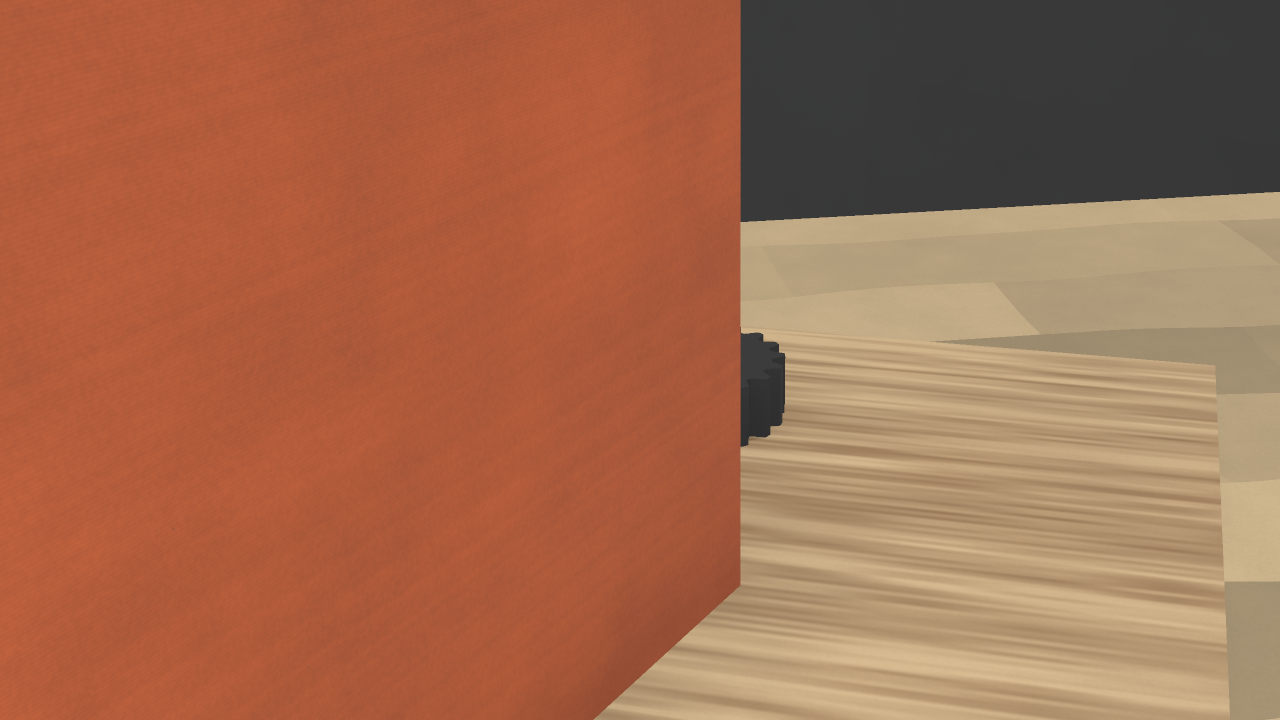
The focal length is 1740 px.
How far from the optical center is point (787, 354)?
0.48m

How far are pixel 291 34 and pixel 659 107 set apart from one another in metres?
0.09

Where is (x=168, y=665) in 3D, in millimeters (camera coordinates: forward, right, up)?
(221, -60, -39)

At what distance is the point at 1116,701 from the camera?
12.66 inches

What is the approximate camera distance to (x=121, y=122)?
0.649ft

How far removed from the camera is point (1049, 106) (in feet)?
2.99

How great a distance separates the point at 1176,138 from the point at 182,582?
2.619ft

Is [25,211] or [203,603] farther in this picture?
[203,603]

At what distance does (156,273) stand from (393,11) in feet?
0.17

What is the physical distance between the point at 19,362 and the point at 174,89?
3.7 cm

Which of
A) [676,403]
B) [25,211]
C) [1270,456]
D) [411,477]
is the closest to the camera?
[25,211]

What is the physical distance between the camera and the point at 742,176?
0.91m

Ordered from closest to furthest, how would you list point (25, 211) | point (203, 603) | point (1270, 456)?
1. point (25, 211)
2. point (203, 603)
3. point (1270, 456)

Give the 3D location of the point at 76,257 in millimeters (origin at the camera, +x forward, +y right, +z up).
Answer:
(196, -63, 12)

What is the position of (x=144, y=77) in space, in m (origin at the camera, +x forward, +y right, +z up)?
(0.200, -0.057, 0.032)

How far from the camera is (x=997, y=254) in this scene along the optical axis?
0.56 meters

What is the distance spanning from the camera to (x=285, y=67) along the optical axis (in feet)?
0.72

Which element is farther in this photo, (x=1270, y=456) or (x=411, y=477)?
(x=1270, y=456)

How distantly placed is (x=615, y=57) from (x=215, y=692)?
0.12 meters

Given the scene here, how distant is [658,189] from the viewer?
305mm

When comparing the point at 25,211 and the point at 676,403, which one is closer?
the point at 25,211

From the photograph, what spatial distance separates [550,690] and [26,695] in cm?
11.9

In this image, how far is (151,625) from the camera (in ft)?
0.71
